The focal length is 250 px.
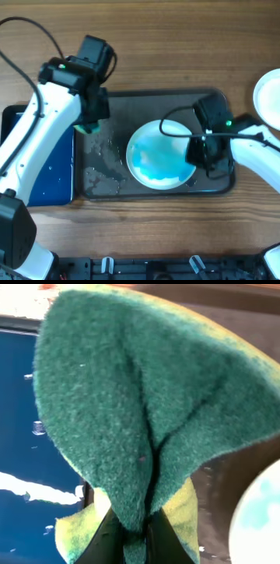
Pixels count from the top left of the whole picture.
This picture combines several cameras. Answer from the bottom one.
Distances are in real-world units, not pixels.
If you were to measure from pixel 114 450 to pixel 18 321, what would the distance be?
18.8cm

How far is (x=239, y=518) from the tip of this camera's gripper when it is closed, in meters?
0.181

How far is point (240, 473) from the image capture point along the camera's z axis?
0.231 metres

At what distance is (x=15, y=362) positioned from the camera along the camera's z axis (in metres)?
0.220

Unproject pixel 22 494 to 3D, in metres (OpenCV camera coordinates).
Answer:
(-0.118, 0.071, 0.251)

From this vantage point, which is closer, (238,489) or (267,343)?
(267,343)

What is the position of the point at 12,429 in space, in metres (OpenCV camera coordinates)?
(-0.121, 0.006, 0.236)

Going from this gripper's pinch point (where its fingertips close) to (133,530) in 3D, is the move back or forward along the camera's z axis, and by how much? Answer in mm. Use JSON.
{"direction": "back", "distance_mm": 20}

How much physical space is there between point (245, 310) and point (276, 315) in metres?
0.025

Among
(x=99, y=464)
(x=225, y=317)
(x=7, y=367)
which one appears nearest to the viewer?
(x=99, y=464)

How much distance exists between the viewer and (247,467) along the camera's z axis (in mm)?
229

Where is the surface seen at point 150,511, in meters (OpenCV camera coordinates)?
(0.003, 0.028, 0.079)

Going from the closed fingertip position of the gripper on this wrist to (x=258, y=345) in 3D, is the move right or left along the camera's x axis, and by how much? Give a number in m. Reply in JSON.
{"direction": "right", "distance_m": 0.098}

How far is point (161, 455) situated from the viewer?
0.090m

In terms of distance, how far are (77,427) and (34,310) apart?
0.572 ft

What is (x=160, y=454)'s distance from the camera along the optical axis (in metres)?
0.090

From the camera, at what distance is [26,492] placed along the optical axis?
25.0cm

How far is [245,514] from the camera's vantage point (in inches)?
9.35

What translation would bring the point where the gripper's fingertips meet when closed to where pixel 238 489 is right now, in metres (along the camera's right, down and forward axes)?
(0.093, 0.026, 0.139)

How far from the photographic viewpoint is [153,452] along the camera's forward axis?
9.0cm

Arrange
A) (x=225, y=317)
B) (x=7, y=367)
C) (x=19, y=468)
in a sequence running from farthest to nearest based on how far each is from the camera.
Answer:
1. (x=19, y=468)
2. (x=7, y=367)
3. (x=225, y=317)

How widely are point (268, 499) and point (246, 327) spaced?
153 mm

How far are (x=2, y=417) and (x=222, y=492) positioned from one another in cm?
21.7

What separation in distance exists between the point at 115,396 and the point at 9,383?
182 mm

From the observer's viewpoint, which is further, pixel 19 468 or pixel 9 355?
pixel 19 468

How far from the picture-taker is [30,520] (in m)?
0.257

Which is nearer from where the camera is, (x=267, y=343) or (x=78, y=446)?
(x=78, y=446)
